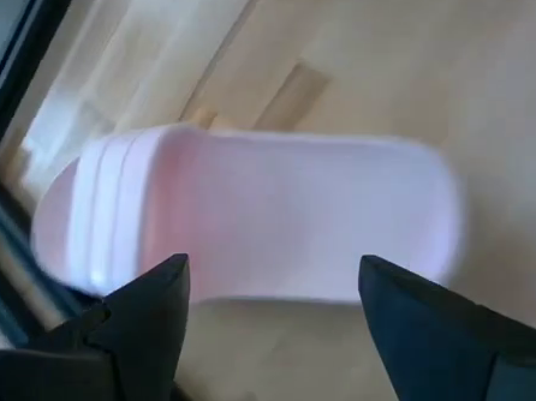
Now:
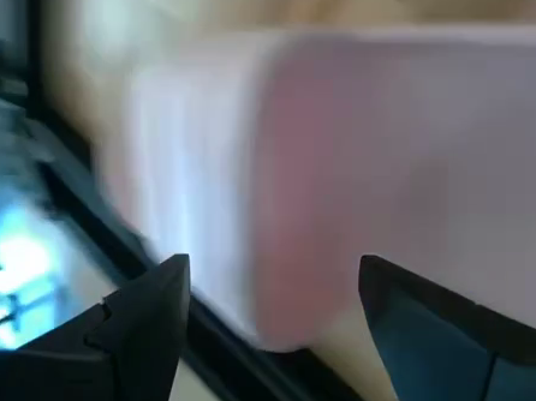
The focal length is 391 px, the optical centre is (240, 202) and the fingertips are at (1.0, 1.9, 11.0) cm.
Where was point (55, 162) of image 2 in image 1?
out of view
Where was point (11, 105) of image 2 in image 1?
out of view
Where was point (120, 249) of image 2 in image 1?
[11, 291]
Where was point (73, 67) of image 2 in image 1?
[26, 146]
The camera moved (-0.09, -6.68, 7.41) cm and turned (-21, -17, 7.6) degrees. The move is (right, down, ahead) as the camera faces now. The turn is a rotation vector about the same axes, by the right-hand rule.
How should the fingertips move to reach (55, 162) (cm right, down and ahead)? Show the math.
Same point in image 1: out of view, so can't triangulate
Depth by eye ≈ 26.1 cm
Right of the camera = (x − centre x) × depth ÷ focal length = (55 − 240) × 26.1 ÷ 391 = -12.3 cm
Down from the camera = (y − centre y) × depth ÷ focal length = (162 − 202) × 26.1 ÷ 391 = -2.7 cm
From the fingertips = (right, down, depth) − fingertips = (-12.3, -2.7, 26.1) − (1.0, 1.9, 11.0) = (-13.3, -4.6, 15.1) cm
Between the fingers? no
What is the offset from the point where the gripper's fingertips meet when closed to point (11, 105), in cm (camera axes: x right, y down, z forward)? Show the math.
Same point in image 1: out of view, so can't triangulate
Depth by eye ≈ 25.1 cm
Right of the camera ≈ -14.9 cm
Down from the camera ≈ -6.3 cm
From the fingertips = (right, down, depth) − fingertips = (-14.9, -6.3, 25.1) − (1.0, 1.9, 11.0) = (-15.9, -8.2, 14.1) cm
Between the fingers? no
